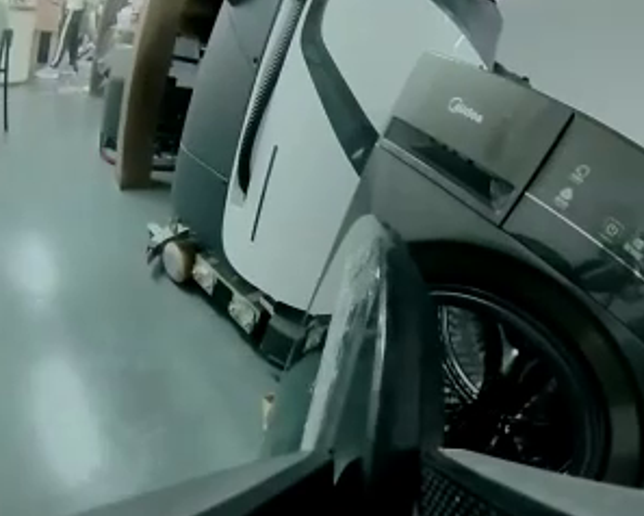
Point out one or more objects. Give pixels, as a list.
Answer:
- door (378, 339)

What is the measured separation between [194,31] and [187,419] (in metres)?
1.710

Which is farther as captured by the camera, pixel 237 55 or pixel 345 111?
pixel 237 55

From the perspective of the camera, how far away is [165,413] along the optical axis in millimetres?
726

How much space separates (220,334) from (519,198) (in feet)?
2.957

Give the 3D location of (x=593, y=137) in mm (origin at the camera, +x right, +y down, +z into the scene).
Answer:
(228, -111, 220)

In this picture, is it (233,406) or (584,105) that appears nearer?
(233,406)

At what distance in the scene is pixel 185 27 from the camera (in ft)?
4.653

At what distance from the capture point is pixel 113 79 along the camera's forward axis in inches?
56.89

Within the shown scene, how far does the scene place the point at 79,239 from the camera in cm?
111.9

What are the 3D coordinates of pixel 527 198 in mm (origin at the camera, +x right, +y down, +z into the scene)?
(188, -59, 266)

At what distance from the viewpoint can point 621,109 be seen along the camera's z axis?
1031 millimetres

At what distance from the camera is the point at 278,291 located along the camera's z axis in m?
0.799

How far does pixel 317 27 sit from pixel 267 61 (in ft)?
0.436

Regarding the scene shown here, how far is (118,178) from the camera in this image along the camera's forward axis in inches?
57.78

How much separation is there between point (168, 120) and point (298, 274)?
1352 mm

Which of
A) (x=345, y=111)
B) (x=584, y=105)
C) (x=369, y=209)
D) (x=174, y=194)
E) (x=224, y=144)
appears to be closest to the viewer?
(x=369, y=209)

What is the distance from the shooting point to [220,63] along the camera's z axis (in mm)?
766
